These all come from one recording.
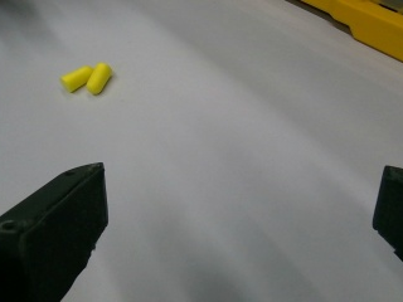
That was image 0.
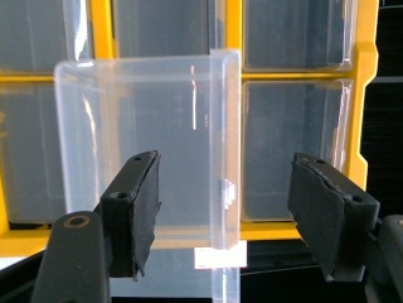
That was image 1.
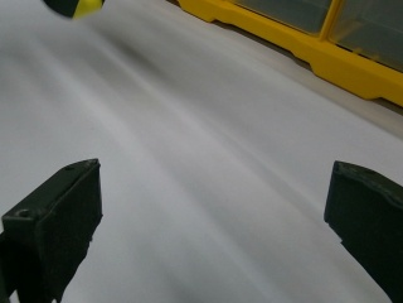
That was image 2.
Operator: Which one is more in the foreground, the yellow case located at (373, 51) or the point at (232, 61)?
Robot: The yellow case located at (373, 51)
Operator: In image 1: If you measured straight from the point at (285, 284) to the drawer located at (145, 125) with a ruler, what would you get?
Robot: 123.8 cm
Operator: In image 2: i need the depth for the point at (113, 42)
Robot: 28.8 cm
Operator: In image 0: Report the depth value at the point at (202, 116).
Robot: 18.9 cm
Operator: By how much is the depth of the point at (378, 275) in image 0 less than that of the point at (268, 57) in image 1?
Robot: 8.3 cm
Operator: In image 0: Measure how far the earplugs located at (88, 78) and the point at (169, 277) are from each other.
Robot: 15.8 cm
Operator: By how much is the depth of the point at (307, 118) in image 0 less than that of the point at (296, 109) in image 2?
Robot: 4.2 cm
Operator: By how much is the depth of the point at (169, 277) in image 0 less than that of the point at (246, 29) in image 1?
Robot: 7.0 cm
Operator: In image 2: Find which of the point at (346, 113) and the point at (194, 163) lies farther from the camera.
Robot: The point at (346, 113)
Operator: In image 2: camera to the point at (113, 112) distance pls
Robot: 21.4 cm
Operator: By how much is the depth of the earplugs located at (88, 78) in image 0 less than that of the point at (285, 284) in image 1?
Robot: 98.9 cm
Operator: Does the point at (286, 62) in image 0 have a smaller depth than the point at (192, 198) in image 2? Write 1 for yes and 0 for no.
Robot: 0
